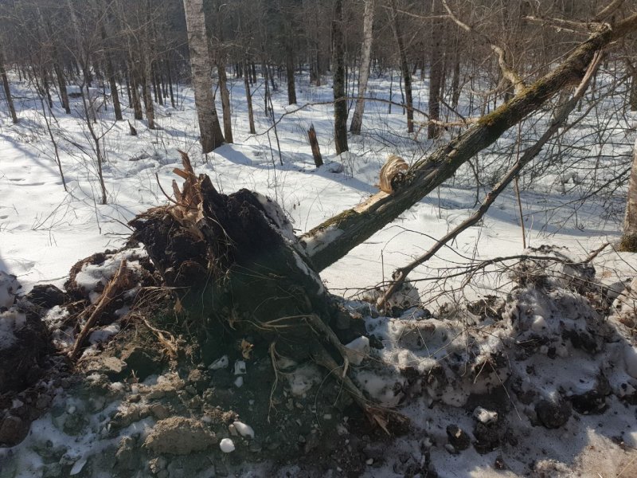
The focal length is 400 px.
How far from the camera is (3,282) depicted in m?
2.11

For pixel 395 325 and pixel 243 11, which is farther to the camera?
pixel 243 11

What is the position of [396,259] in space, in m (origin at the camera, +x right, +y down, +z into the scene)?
(0.72, 0.19, 3.71)

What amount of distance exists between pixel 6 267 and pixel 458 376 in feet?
11.5

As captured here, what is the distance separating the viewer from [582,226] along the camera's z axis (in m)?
4.39

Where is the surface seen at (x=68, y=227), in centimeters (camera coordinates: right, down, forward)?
(-276, -13, 444)

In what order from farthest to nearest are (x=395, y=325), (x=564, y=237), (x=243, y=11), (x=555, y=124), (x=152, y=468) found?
(x=243, y=11) → (x=564, y=237) → (x=555, y=124) → (x=395, y=325) → (x=152, y=468)

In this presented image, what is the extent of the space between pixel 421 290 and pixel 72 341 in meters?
2.36

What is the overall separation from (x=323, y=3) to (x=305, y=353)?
2374 centimetres

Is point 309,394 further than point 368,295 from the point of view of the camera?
No

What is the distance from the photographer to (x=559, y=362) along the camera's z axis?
82.8 inches

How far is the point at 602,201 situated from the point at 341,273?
160 inches

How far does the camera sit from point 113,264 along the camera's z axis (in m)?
2.52

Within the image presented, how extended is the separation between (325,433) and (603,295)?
190 cm

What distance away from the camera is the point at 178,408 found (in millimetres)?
1732

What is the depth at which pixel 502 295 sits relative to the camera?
271 cm

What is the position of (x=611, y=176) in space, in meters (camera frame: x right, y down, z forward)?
(4.57, -0.97, 6.28)

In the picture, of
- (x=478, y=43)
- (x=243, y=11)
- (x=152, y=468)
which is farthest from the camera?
(x=243, y=11)

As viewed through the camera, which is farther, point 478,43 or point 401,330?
point 478,43

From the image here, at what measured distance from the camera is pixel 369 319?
2.26 m

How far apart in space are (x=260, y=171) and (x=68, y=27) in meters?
7.49

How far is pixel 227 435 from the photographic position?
5.52 ft

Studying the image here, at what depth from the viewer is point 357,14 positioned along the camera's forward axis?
1516 centimetres
